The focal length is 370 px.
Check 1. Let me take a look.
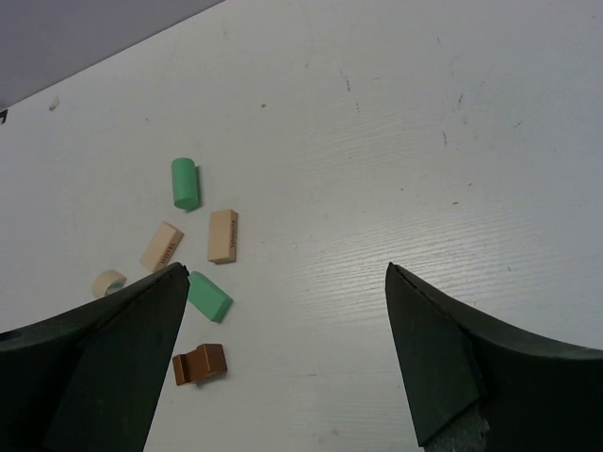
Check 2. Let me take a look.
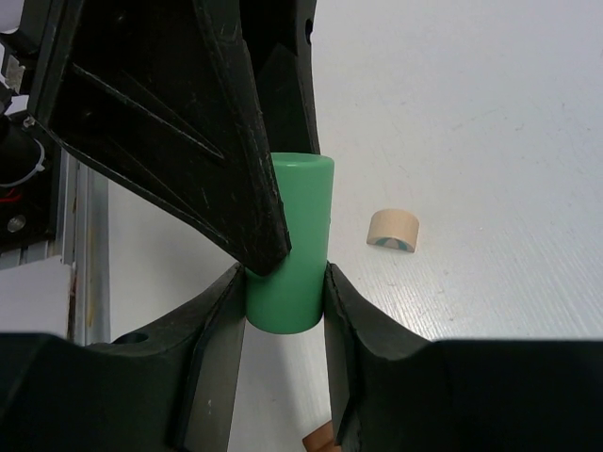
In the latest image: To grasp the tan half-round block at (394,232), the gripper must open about 4 cm.
